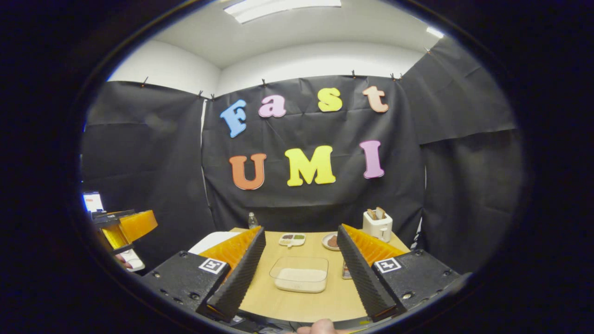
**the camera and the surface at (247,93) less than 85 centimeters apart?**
no

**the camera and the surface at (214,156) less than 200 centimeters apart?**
yes

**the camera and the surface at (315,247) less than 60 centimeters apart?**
no

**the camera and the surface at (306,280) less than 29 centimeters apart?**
no

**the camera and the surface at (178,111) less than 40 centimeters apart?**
no

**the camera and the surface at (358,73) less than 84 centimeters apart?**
no

